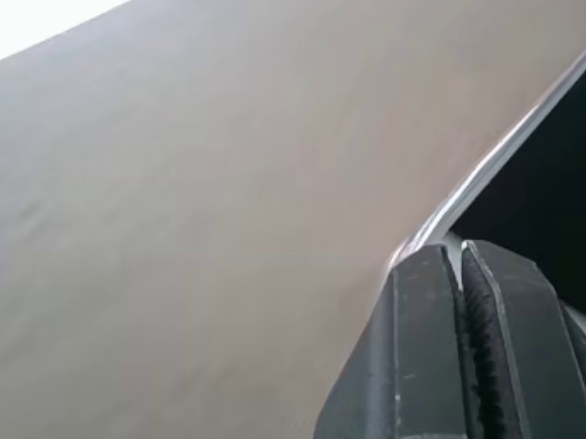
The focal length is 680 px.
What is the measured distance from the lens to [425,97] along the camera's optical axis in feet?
0.59

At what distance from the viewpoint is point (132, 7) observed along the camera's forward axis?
197 mm

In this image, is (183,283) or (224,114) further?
(224,114)

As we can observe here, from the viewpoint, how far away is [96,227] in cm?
14.5

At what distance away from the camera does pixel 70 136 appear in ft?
0.53

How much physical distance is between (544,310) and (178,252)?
0.09 meters

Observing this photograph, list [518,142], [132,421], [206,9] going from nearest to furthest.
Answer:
1. [132,421]
2. [518,142]
3. [206,9]

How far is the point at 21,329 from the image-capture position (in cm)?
12.9

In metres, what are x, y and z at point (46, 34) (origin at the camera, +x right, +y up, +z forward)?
(-0.064, 0.049, 0.187)

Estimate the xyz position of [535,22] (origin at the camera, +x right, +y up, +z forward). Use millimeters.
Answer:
(77, 63, 204)

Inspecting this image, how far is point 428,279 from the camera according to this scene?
0.262ft

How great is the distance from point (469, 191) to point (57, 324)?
0.08 m

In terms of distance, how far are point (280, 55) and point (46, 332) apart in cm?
9.8

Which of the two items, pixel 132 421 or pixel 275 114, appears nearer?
pixel 132 421

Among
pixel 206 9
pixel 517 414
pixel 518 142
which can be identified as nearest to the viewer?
pixel 517 414

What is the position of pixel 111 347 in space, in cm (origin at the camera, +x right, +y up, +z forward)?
(-3.2, -2.3, 12.6)

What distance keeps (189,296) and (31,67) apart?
8.2cm

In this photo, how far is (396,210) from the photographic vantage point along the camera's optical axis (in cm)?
15.4

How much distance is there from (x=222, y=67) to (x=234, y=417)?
99 mm

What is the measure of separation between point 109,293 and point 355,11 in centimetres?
11.8

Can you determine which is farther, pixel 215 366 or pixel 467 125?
pixel 467 125

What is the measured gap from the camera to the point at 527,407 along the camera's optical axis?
0.06m

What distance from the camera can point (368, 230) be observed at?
0.15m
